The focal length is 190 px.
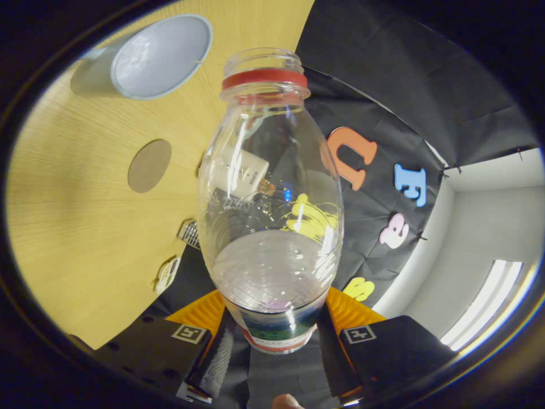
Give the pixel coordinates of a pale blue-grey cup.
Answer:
[154, 57]

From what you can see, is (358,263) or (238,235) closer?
(238,235)

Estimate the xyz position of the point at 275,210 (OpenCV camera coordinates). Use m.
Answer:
(0.001, 0.002, 0.064)

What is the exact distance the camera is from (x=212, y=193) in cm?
6.9

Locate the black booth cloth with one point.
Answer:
(418, 113)

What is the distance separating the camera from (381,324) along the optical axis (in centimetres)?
5.9

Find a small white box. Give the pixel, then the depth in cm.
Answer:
[248, 170], 6.3 cm

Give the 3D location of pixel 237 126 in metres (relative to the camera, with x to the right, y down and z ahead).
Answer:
(-0.013, -0.034, 0.064)

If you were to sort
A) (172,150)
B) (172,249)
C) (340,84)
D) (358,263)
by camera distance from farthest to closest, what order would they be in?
(358,263)
(340,84)
(172,249)
(172,150)

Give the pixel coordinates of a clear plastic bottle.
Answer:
[271,193]

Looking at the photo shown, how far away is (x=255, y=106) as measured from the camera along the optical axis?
0.205ft

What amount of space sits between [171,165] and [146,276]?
359mm

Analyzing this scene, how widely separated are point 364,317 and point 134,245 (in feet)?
1.381

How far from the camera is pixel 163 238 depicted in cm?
43.1

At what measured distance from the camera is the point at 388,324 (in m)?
0.058

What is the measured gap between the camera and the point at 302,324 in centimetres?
8.2

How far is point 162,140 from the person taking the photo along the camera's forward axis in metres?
0.261

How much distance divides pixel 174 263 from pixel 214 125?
20.32 inches

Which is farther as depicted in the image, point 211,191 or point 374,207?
point 374,207

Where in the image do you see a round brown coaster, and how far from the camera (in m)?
[150, 165], 0.267 m

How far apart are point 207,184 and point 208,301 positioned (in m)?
0.086

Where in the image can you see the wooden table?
[78, 227]

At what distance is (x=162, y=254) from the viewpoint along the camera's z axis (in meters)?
0.457
